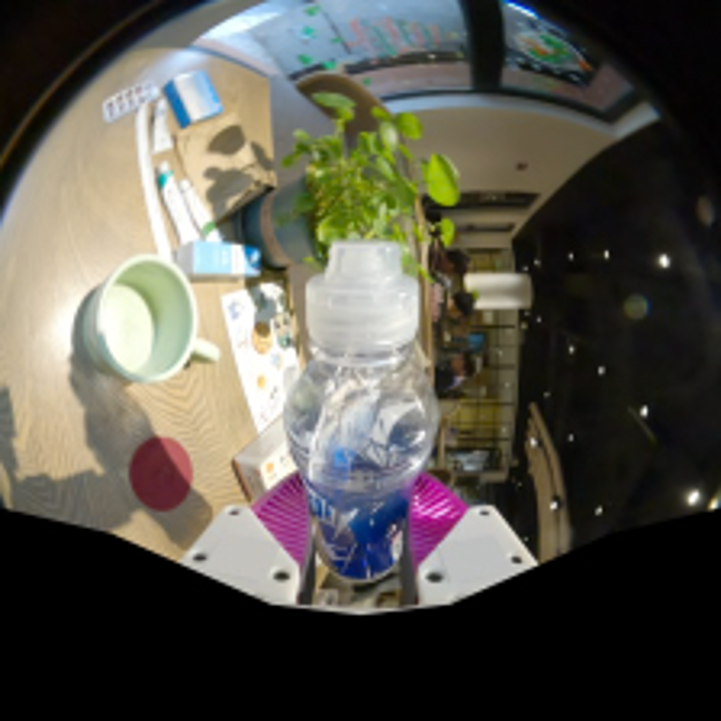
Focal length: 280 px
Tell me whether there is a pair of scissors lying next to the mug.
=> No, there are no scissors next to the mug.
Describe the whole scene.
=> A gripper with pink ridged fingers holds a clear plastic bottle with a blue label in front of a light wooden table. On the table are a pale green mug, a flat red circle, a leafy potted plant and several small boxes and tubes. Behind it is an indoor space with windows on one side and a dark area dotted with small lights on the other.
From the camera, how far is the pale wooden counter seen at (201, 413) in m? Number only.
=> 0.300
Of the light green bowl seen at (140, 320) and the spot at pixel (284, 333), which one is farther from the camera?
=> spot at pixel (284, 333)
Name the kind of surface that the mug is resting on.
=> It is resting on a light wooden tabletop with visible grain.
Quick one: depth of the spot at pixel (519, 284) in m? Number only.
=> 4.479
